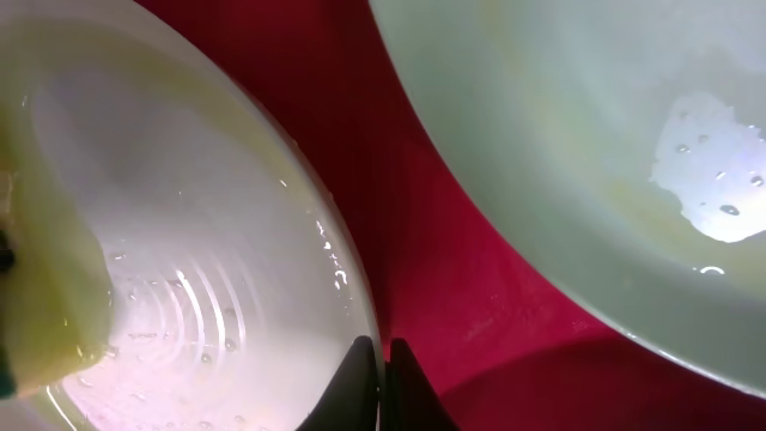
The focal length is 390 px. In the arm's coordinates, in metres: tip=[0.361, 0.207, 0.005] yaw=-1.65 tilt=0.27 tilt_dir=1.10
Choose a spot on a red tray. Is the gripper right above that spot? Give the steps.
Red tray: pixel (480, 298)
Spot straight below the gripper: (387, 333)
Error right in the picture ≈ 0.023 m
Error up in the picture ≈ 0.014 m
Picture right, in the arm's axes = (cos(yaw), sin(yaw)) = (cos(-1.65), sin(-1.65)) = (-0.079, -0.997)
Picture up, in the arm's axes = (-sin(yaw), cos(yaw)) = (0.997, -0.079)
Move = error right * picture right + error up * picture up = 0.023 * (-0.079, -0.997) + 0.014 * (0.997, -0.079) = (0.012, -0.024) m
New position = tip + move = (0.361, 0.207) + (0.012, -0.024) = (0.373, 0.183) m
Distance to move = sqrt(0.012^2 + (-0.024)^2) = 0.027 m
Lined up (within 0.02 m)? 0.027 >= 0.02, so no
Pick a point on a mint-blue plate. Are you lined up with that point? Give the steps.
Mint-blue plate: pixel (573, 143)
Spot straight below the gripper: (387, 333)
Error right in the picture ≈ 0.037 m
Error up in the picture ≈ 0.052 m
Picture right, in the arm's axes = (cos(yaw), sin(yaw)) = (cos(-1.65), sin(-1.65)) = (-0.079, -0.997)
Picture up, in the arm's axes = (-sin(yaw), cos(yaw)) = (0.997, -0.079)
Move = error right * picture right + error up * picture up = 0.037 * (-0.079, -0.997) + 0.052 * (0.997, -0.079) = (0.049, -0.041) m
New position = tip + move = (0.361, 0.207) + (0.049, -0.041) = (0.410, 0.166) m
Distance to move = sqrt(0.049^2 + (-0.041)^2) = 0.064 m
Lined up (within 0.02 m)? 0.064 >= 0.02, so no
